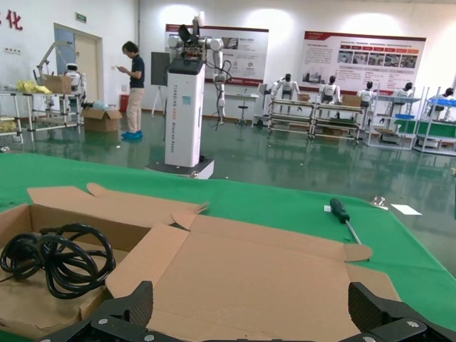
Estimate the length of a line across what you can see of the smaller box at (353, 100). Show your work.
Actual span ~ 35.9 cm
Endpoints: (343, 100), (360, 101)
Span in the image = sqrt((360 - 343)**2 + (101 - 100)**2) = 17 px
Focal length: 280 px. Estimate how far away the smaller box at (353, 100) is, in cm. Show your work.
Distance from the camera = focal length * actual span / span in the image = 280 * 35.9 / 17 = 591.3 cm
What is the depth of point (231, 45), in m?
6.467
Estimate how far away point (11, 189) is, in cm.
64.4
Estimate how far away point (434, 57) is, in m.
5.772
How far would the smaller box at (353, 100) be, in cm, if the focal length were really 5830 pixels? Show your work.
Distance from the camera = focal length * actual span / span in the image = 5830 * 35.9 / 17 = 12311.6 cm
